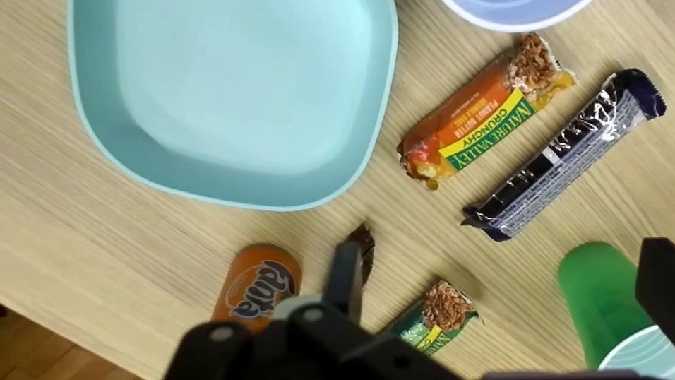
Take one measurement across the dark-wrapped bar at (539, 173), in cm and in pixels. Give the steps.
Real size ≈ 15.7 cm
Edge pixels: (475, 227), (652, 82)
Apparent size = √((652 - 475)² + (227 - 82)²) = 229 px
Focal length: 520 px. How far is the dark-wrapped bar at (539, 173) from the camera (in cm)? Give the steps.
Distance from the camera = focal length · real size / apparent size = 520 · 15.7 / 229 = 35.7 cm
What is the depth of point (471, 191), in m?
0.40
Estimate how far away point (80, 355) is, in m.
1.34
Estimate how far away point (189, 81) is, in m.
0.34
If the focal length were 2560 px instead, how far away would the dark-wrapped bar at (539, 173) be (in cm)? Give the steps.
Distance from the camera = focal length · real size / apparent size = 2560 · 15.7 / 229 = 175.5 cm
